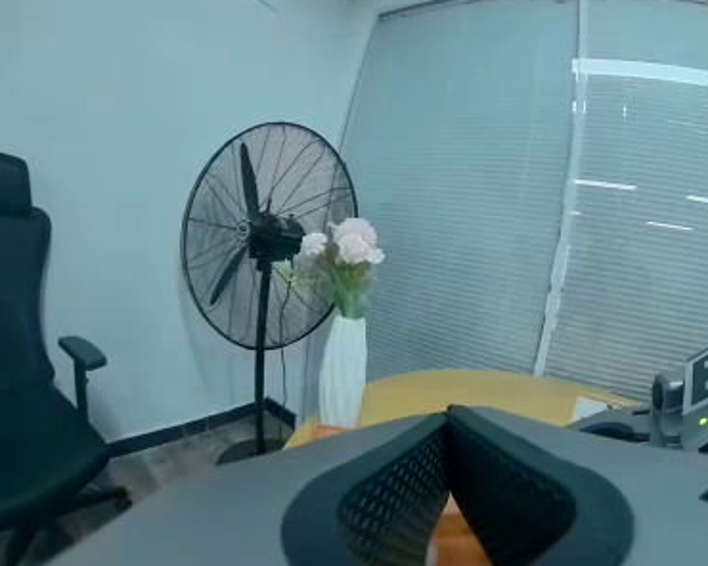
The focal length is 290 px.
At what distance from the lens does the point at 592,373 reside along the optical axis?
724 mm

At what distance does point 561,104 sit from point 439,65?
2.032 ft

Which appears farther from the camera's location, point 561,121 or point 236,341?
point 236,341

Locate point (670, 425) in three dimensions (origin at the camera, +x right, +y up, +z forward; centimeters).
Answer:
(16.7, -8.9, 8.9)

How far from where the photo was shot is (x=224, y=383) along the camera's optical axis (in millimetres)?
1552

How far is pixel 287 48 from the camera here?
134.5cm

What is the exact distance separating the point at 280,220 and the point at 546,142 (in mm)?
1017

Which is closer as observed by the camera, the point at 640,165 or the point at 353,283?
the point at 353,283

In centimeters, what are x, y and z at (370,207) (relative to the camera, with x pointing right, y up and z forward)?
(6.6, 34.9, 132.8)

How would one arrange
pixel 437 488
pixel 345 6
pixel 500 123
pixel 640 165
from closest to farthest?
pixel 437 488, pixel 640 165, pixel 500 123, pixel 345 6

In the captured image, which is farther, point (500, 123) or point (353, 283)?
point (500, 123)

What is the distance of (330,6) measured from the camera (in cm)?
139.8

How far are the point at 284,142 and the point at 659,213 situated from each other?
1.330 m

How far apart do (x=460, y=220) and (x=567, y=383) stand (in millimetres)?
710

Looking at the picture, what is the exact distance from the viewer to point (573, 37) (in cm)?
69.7

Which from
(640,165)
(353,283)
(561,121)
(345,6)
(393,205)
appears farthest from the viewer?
(345,6)

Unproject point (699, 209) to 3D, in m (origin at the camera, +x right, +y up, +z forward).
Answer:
(1.068, 0.231, 0.467)

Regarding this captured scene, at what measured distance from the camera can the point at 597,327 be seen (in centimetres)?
71.4

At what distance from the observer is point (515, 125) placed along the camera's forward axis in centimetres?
88.4

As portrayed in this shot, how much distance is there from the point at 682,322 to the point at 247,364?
1963 millimetres

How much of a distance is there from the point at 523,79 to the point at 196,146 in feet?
4.642

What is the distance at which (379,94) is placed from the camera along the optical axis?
1.316 m

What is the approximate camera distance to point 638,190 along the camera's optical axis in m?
0.607
